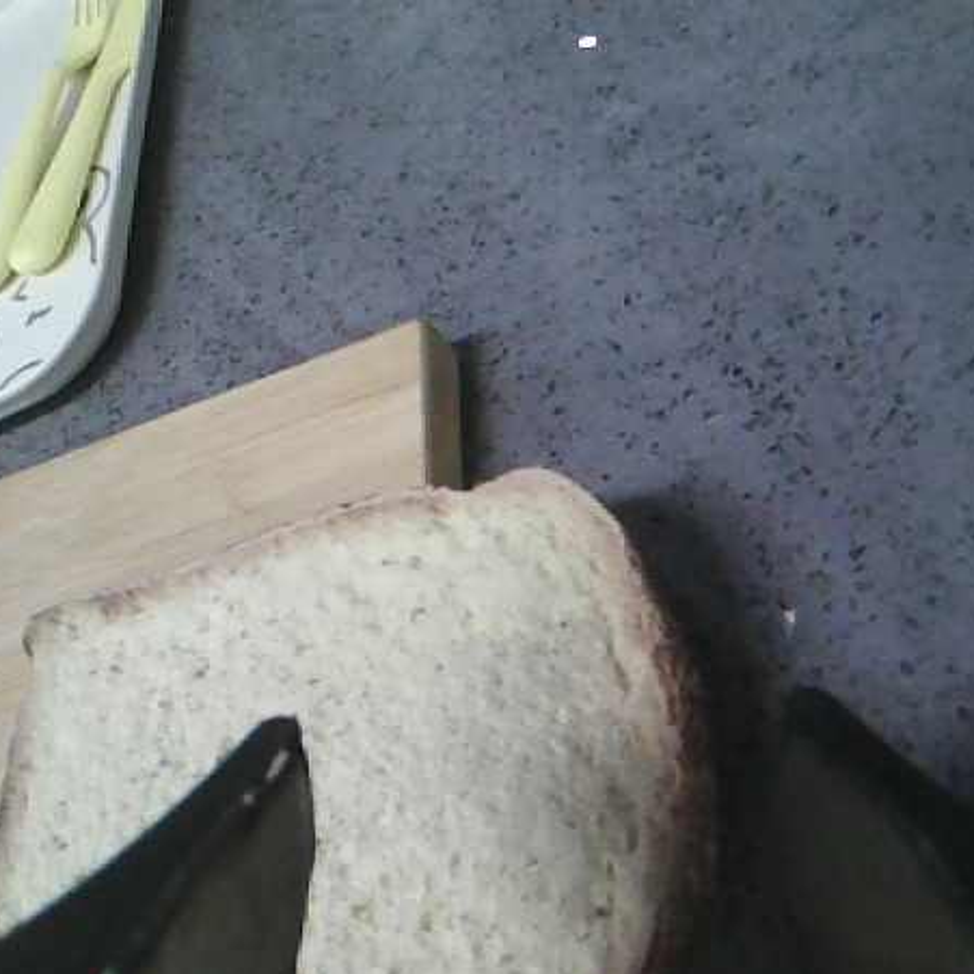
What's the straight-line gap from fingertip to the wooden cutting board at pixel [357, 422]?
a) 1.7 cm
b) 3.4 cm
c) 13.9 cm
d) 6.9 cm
c
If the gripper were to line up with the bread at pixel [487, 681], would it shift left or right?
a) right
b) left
b
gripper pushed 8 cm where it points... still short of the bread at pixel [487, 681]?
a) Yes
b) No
b
